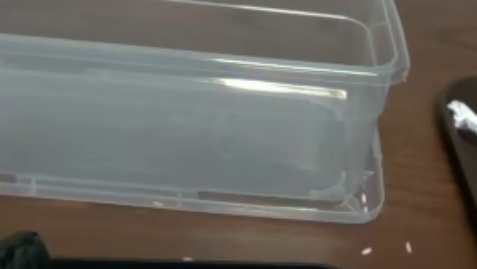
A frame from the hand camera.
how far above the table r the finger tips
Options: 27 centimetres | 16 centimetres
16 centimetres

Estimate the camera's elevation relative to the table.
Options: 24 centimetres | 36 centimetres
24 centimetres

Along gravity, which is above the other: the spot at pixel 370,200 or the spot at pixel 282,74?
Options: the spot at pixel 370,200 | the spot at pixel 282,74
the spot at pixel 282,74

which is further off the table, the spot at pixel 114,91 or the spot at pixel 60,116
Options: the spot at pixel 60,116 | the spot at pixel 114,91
the spot at pixel 114,91

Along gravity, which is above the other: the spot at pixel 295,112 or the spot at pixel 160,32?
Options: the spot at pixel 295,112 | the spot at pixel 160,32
the spot at pixel 295,112

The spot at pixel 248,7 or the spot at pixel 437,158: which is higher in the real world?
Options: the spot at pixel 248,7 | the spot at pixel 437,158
the spot at pixel 248,7

